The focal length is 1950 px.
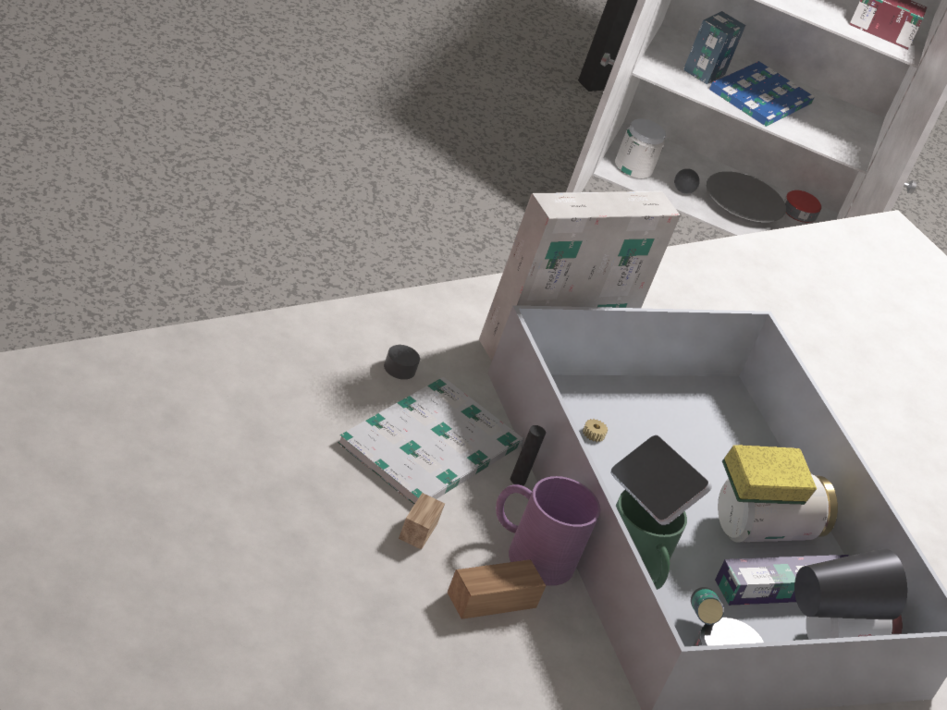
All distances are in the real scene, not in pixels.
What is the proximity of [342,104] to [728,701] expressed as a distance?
2.304 meters

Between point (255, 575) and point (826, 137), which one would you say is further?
point (826, 137)

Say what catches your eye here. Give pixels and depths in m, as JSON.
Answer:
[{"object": "phone", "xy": [660, 479], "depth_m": 2.362}, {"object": "block", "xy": [422, 520], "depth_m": 2.336}]

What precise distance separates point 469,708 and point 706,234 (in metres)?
2.267

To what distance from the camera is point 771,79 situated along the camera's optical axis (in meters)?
4.292

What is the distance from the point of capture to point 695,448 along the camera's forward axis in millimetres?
2646

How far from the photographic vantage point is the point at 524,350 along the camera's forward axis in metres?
2.544

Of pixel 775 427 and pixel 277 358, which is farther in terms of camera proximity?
pixel 775 427

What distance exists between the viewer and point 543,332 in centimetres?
262.2

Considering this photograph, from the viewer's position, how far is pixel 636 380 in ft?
8.951

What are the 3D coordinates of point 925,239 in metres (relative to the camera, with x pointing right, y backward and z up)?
(0.755, -3.261, 0.192)

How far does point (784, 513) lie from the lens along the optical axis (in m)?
2.481

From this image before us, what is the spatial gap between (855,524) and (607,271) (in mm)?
469

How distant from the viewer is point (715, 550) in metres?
2.495

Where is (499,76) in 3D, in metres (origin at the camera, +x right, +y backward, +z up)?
(0.062, -4.565, 0.652)

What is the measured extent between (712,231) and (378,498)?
205.6 cm

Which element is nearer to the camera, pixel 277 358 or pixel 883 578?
pixel 883 578

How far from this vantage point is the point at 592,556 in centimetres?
236.4
